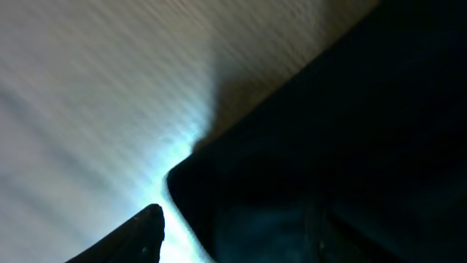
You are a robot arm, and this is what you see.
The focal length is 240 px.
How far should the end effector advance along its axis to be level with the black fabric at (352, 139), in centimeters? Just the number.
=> 3
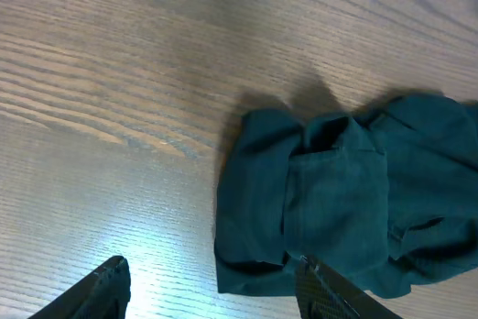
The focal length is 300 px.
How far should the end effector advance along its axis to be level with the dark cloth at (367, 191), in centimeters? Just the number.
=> 14
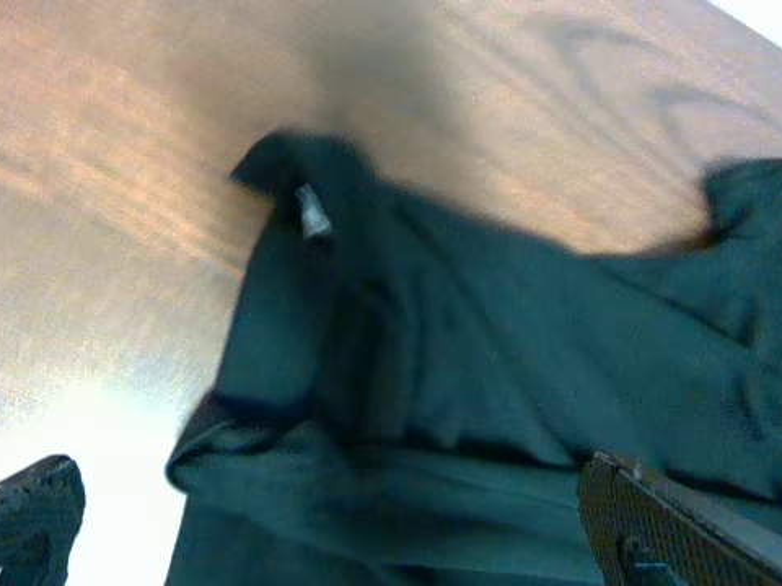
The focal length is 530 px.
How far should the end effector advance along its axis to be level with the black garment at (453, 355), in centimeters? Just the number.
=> 19
